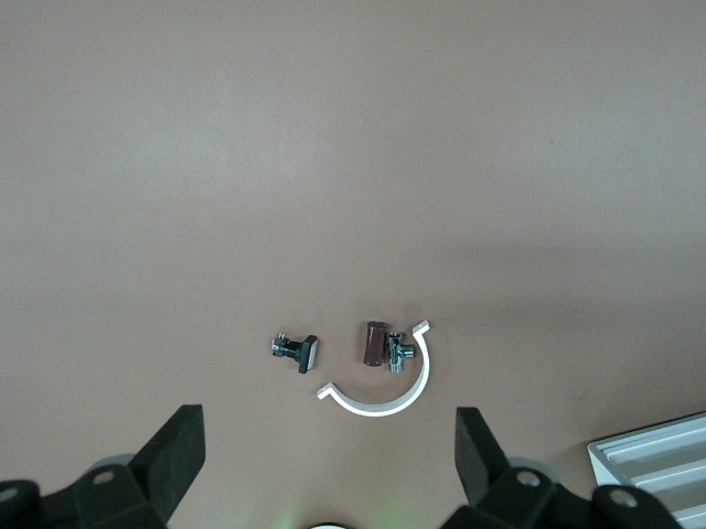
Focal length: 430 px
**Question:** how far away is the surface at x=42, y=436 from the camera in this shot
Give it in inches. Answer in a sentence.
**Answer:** The surface at x=42, y=436 lies at roughly 27.3 inches from the camera.

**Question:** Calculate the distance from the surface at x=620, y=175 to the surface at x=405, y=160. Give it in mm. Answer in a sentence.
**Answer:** The actual distance between the surface at x=620, y=175 and the surface at x=405, y=160 is close to 300 millimeters.

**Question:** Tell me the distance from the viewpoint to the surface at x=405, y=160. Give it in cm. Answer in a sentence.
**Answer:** The distance from the camera to the surface at x=405, y=160 is 59.7 centimeters.

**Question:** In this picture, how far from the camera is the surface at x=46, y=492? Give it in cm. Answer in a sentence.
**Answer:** The surface at x=46, y=492 appears at a camera distance of 71.2 centimeters.

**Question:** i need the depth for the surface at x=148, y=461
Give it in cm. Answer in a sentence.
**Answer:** The surface at x=148, y=461 has a depth from the camera of 11.5 centimeters.

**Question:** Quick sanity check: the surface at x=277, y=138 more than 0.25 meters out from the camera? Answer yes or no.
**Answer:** Yes

